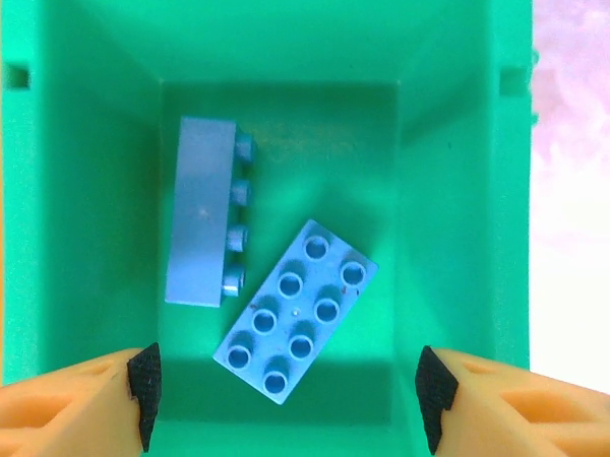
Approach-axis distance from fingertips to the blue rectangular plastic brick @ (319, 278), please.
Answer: 5.2 cm
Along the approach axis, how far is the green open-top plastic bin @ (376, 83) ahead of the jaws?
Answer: 10.1 cm
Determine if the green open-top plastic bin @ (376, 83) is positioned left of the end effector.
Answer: nope
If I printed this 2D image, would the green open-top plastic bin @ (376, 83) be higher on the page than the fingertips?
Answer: yep
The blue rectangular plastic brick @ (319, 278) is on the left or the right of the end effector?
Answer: right
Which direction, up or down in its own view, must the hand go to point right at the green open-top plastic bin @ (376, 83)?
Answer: up
